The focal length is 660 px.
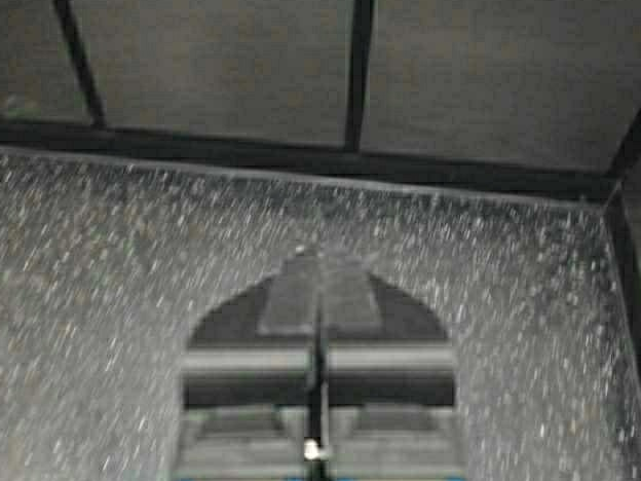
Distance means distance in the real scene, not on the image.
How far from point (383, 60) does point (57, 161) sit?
0.736 meters

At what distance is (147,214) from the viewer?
132.4 cm

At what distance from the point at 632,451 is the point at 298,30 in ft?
2.906

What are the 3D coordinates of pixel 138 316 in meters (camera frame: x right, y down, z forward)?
(-0.322, 0.134, 1.184)

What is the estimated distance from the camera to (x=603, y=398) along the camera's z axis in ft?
3.581

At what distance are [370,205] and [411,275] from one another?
0.184 metres

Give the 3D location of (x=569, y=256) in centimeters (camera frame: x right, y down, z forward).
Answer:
(48.0, 3.1, 125.3)

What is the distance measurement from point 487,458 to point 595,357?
277 mm

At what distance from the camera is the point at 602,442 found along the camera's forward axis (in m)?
1.052

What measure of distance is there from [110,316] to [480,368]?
0.653 m

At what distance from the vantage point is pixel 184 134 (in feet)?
4.458

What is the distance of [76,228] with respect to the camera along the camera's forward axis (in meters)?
1.306

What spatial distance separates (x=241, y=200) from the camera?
4.393 ft

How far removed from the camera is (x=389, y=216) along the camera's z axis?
1308 mm

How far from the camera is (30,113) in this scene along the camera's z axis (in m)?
1.377

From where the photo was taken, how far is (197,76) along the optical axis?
1.236 m

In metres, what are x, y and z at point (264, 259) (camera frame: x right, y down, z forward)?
(-0.105, 0.036, 1.253)

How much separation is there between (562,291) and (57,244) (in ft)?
3.154
